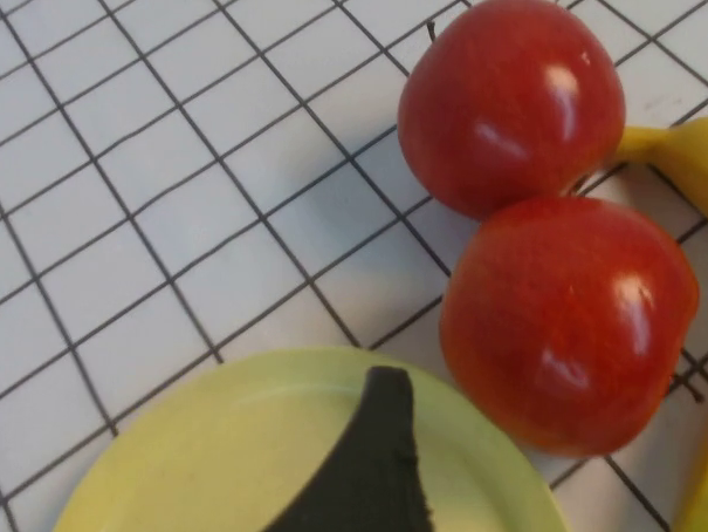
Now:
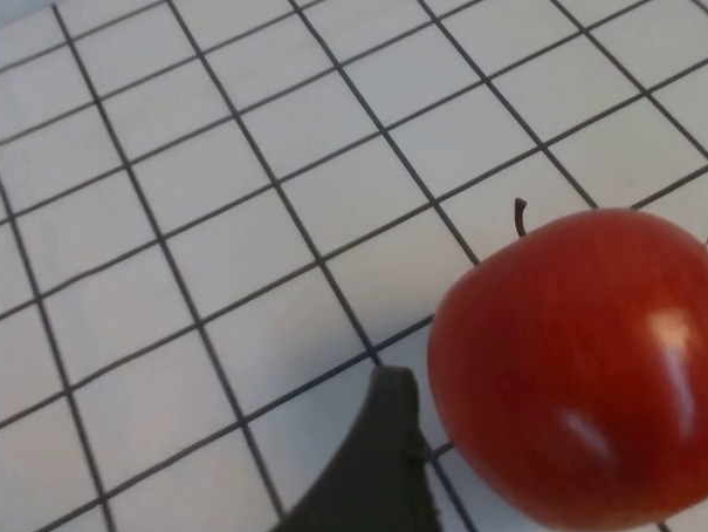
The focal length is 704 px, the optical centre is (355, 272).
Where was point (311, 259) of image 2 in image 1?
[296, 103]
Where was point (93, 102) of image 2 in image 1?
[106, 15]
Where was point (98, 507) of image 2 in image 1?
[168, 286]
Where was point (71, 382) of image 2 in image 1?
[131, 211]
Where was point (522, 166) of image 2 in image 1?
[449, 12]
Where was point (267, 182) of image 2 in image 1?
[254, 53]
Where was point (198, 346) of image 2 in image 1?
[221, 173]
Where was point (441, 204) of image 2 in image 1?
[389, 50]
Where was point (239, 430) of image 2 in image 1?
[261, 224]
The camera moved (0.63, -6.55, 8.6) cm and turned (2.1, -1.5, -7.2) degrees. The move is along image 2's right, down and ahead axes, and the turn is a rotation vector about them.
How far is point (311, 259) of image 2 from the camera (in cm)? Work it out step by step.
Match in image 1: (296, 103)
Lens distortion: small
With the camera's turn undone = (296, 103) rotated by (-2.1, 1.5, 7.2) degrees = (335, 125)
Shift in y = 125 - 259 = -134 px
Pixels from centre = 125 - 272 = -147 px
Depth = (focal length * move down - pixels from centre * move ahead) / shift = (704 * (-6.55) - (-147) * 8.6) / (-134) = (-4611.2 - (-1264.2)) / (-134) = -3347 / (-134) = 25.0 cm
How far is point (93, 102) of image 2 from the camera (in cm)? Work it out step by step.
Match in image 1: (106, 15)
Lens distortion: small
With the camera's turn undone = (106, 15) rotated by (-2.1, 1.5, 7.2) degrees = (161, 19)
Shift in y = 19 - 102 = -83 px
Pixels from centre = 19 - 272 = -253 px
Depth = (focal length * move down - pixels from centre * move ahead) / shift = (704 * (-6.55) - (-253) * 8.6) / (-83) = (-4611.2 - (-2175.8)) / (-83) = -2435.4 / (-83) = 29.3 cm
